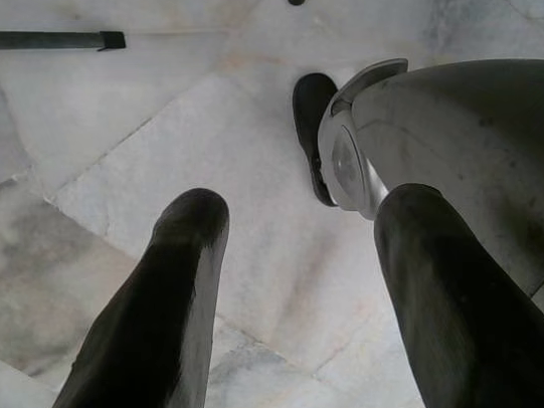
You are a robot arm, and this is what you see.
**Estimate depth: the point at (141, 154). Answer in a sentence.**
Along the camera's viewing axis, the point at (141, 154) is 55.6 cm out.

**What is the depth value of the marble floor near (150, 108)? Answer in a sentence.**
The camera sees the marble floor near (150, 108) at a depth of 53.8 cm.

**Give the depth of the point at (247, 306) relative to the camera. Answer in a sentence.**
The point at (247, 306) has a depth from the camera of 62.8 cm.

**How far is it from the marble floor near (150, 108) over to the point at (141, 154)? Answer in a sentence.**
From the marble floor near (150, 108) to the point at (141, 154) it is 6.5 cm.

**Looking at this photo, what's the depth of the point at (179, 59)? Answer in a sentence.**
The scene depth at the point at (179, 59) is 52.0 cm.

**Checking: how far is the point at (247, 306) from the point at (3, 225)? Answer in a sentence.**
The point at (3, 225) lies at a distance from the point at (247, 306) of about 37.7 cm.

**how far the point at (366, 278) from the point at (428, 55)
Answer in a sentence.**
The vector from the point at (366, 278) to the point at (428, 55) has a length of 32.9 cm.

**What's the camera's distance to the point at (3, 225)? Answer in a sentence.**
The point at (3, 225) has a depth from the camera of 57.9 cm.

